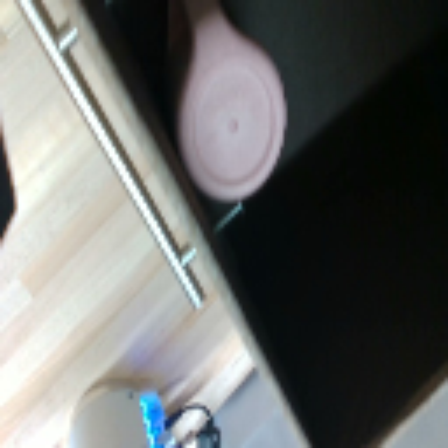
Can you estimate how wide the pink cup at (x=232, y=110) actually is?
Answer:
6.8 centimeters
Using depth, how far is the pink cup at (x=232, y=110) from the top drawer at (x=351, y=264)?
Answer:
15.6 centimeters
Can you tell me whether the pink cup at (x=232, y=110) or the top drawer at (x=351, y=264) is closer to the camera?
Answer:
The pink cup
